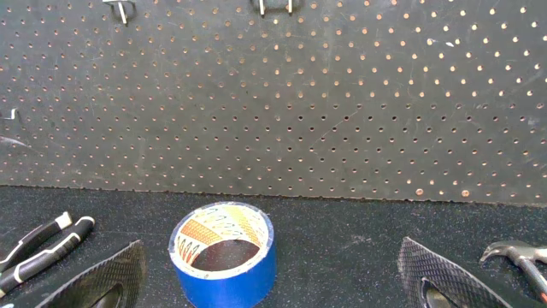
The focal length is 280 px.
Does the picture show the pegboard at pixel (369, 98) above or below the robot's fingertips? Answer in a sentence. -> The pegboard at pixel (369, 98) appears above the robot's fingertips in the picture.
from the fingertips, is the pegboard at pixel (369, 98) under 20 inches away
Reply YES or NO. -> YES
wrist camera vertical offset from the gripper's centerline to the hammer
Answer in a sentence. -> From the hand camera's perspective, the hammer is offset from the gripper centerline by 4.9 inches down.
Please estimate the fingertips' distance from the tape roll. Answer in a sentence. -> Measured from the fingertips, the tape roll is 8.7 inches away.
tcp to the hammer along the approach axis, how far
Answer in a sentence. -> Along the tool axis, the hammer sits beyond the tool tip by 4.5 inches.
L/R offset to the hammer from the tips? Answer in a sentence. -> The lateral shift required before the jaws line up with the hammer is 9.0 inches to the right.
